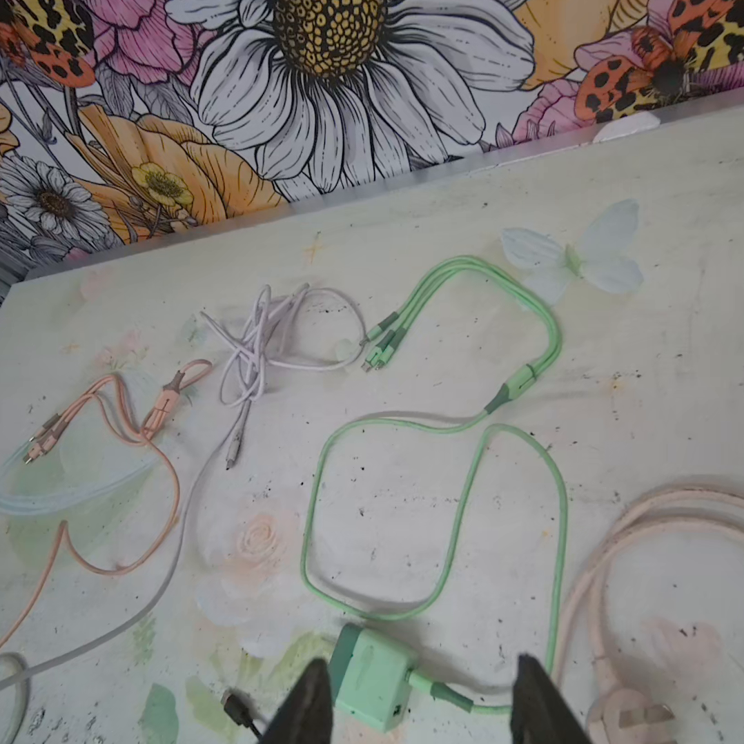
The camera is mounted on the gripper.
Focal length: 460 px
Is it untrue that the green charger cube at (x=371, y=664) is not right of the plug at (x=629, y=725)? no
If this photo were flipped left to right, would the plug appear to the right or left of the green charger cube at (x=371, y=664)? left
